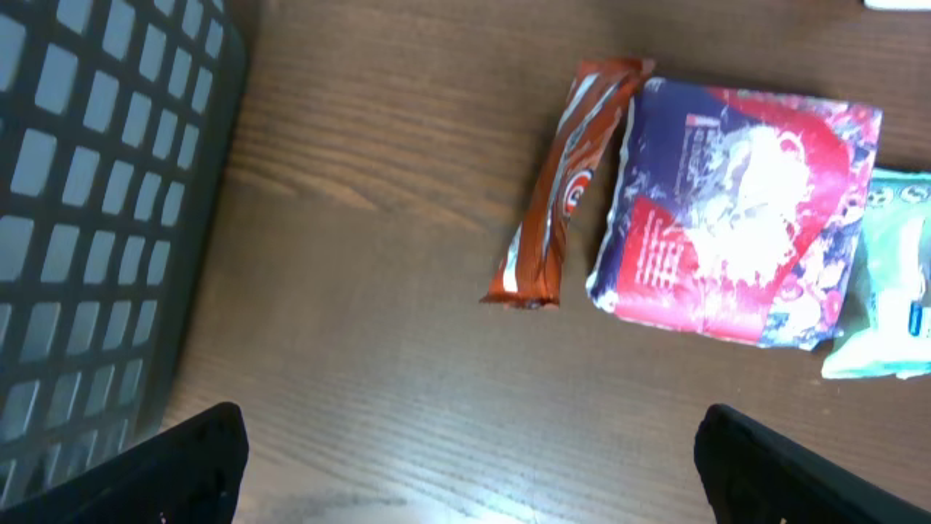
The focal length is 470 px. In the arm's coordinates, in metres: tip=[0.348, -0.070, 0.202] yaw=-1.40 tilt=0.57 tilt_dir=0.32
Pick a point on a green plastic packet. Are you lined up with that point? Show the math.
Green plastic packet: at (883, 344)
Where the gripper would land: (497, 351)
Gap right in the picture ≈ 0.205 m
Gap up in the picture ≈ 0.011 m
Picture right, in the arm's axes = (cos(yaw), sin(yaw)) = (cos(-1.40), sin(-1.40)) = (0.170, -0.985)
Picture up, in the arm's axes = (-sin(yaw), cos(yaw)) = (0.985, 0.170)
Move = gap right * picture right + gap up * picture up = 0.205 * (0.170, -0.985) + 0.011 * (0.985, 0.170) = (0.046, -0.200) m
Goal = tip + move = (0.348, -0.070) + (0.046, -0.200) = (0.394, -0.270) m
Distance to move = sqrt(0.046^2 + (-0.200)^2) = 0.205 m
Lined up (within 0.02 m)? 0.205 >= 0.02, so no
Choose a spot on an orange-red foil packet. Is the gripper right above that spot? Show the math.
Orange-red foil packet: at (608, 80)
Where the gripper would land: (497, 351)
Gap right in the picture ≈ 0.067 m
Gap up in the picture ≈ 0.164 m
Picture right, in the arm's axes = (cos(yaw), sin(yaw)) = (cos(-1.40), sin(-1.40)) = (0.170, -0.985)
Picture up, in the arm's axes = (-sin(yaw), cos(yaw)) = (0.985, 0.170)
Move = gap right * picture right + gap up * picture up = 0.067 * (0.170, -0.985) + 0.164 * (0.985, 0.170) = (0.173, -0.038) m
Goal = tip + move = (0.348, -0.070) + (0.173, -0.038) = (0.521, -0.108) m
Distance to move = sqrt(0.173^2 + (-0.038)^2) = 0.177 m
Lined up (within 0.02 m)? 0.177 >= 0.02, so no
